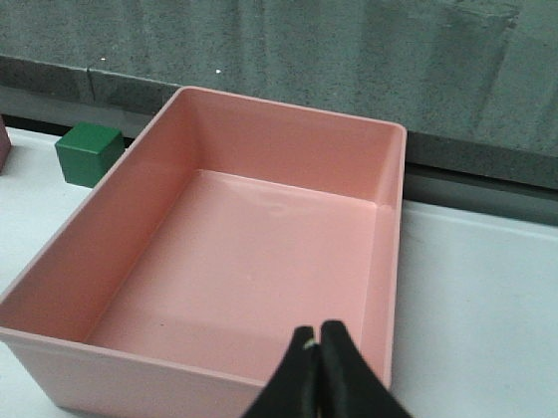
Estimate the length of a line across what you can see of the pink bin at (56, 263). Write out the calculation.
Actual size ≈ 24.0 cm
Edge pixels: (52, 239), (394, 300)
Size in pixels = √((394 - 52)² + (300 - 239)²) = 347 px
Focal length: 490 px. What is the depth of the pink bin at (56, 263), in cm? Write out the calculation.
Depth = focal length · actual size / size in pixels = 490 · 24.0 / 347 = 33.9 cm
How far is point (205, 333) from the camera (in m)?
0.41
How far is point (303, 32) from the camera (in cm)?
68.5
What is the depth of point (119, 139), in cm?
53.3
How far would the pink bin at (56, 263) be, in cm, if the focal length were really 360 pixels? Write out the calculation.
Depth = focal length · actual size / size in pixels = 360 · 24.0 / 347 = 24.9 cm
